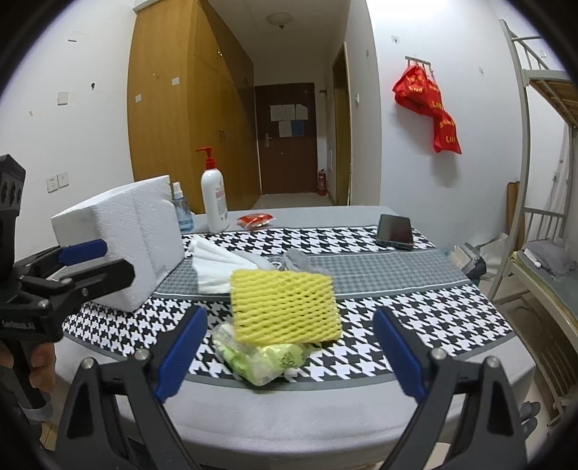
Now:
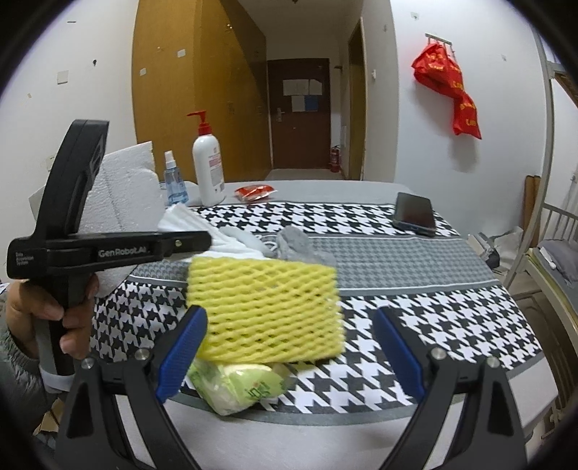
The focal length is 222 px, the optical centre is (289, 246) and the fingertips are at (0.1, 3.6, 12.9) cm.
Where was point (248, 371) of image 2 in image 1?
[278, 346]
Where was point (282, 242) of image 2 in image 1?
[287, 261]
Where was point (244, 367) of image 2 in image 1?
[274, 345]
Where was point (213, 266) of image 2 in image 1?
[250, 275]
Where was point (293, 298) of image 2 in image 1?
[304, 297]
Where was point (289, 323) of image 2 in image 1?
[303, 315]
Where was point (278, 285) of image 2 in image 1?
[294, 288]
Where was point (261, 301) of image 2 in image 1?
[284, 299]
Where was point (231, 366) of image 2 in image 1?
[264, 346]
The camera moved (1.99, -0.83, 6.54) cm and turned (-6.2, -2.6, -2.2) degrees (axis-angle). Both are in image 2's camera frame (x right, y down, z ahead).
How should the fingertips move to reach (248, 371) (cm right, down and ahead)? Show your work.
In image 1: (278, 346)
Lens distortion: too large to triangulate
Depth by eye ≈ 11.0 cm
Right of the camera ≈ -2.3 cm
Down from the camera ≈ 7.1 cm
From the fingertips = (right, down, depth) - fingertips = (-2.3, 7.1, 11.0) - (0.1, 3.6, 12.9) = (-2.4, 3.5, -1.9) cm
Is that point where the fingertips would close? no
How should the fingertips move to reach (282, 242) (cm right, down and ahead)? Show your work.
In image 1: (287, 261)
Lens distortion: small
With the camera's turn undone = (287, 261) rotated by (6.2, 2.6, 2.2) degrees = (297, 237)
Disparity in x = 297 - 282 = 15 px
Pixels from centre = 297 - 289 = 8 px
Depth = (focal length × move right - pixels from centre × move ahead) / disparity = (222 × 1.99 - 8 × 6.54) / 15 = (441.78 - 52.32) / 15 = 389.46 / 15 = 26.0 cm
Right of the camera = (x - centre x) × depth / focal length = (282 - 289) × 26.0 / 222 = -0.8 cm
Down from the camera = (y - centre y) × depth / focal length = (242 - 246) × 26.0 / 222 = -0.5 cm
From the fingertips = (right, down, depth) - fingertips = (-0.8, -0.5, 26.0) - (0.1, 3.6, 12.9) = (-0.9, -4.1, 13.1) cm
Is that point where the fingertips would close? no
